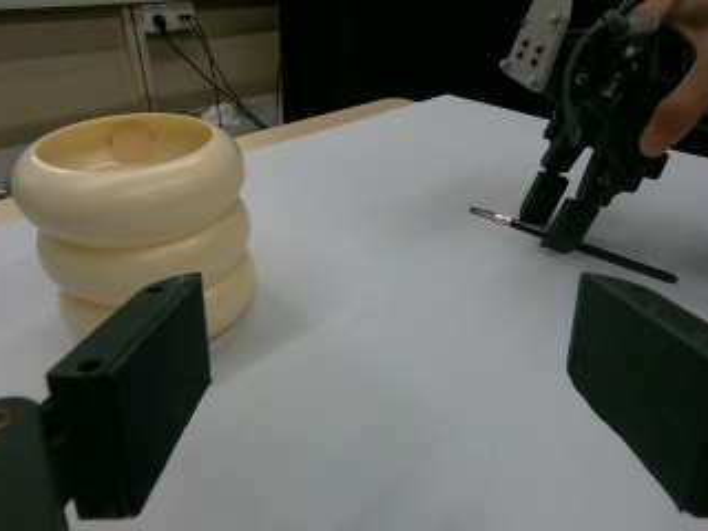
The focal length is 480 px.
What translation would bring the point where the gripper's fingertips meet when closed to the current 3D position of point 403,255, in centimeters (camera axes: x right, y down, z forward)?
(2.5, -1.4, 22.1)

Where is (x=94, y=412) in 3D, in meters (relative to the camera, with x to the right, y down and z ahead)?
(-0.035, 0.020, 0.064)

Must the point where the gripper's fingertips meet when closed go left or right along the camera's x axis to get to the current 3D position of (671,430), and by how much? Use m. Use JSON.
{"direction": "right", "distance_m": 0.041}

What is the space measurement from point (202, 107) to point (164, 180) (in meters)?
1.66

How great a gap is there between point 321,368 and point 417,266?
112 millimetres

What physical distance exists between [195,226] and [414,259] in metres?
0.16

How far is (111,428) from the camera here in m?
0.07

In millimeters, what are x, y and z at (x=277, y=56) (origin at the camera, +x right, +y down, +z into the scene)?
(-286, -784, 1795)

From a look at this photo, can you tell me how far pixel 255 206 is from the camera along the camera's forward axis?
1.274 feet

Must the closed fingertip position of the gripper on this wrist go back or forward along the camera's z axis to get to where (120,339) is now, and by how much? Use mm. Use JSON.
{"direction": "back", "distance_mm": 42}

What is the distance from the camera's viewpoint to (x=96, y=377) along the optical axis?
0.206ft

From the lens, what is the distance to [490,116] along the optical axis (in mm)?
615

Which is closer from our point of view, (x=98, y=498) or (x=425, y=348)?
(x=98, y=498)

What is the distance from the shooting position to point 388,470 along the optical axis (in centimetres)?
19.5

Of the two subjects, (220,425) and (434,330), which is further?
(434,330)

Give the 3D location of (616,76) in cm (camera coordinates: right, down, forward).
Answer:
(14.8, -10.7, 27.0)

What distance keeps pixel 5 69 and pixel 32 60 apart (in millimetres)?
71

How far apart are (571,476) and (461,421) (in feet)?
0.16

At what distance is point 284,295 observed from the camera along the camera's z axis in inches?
11.44

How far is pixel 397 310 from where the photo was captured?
0.927 feet

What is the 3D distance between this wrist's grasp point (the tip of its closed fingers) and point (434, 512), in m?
0.11

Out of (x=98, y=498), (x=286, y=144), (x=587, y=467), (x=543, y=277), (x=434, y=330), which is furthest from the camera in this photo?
(x=286, y=144)

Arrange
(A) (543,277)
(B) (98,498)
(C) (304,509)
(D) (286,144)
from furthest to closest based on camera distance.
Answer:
1. (D) (286,144)
2. (A) (543,277)
3. (C) (304,509)
4. (B) (98,498)

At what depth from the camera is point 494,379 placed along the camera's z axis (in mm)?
240

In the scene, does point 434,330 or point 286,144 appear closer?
point 434,330

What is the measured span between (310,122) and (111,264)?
0.46 metres

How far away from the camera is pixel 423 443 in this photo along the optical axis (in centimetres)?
20.7
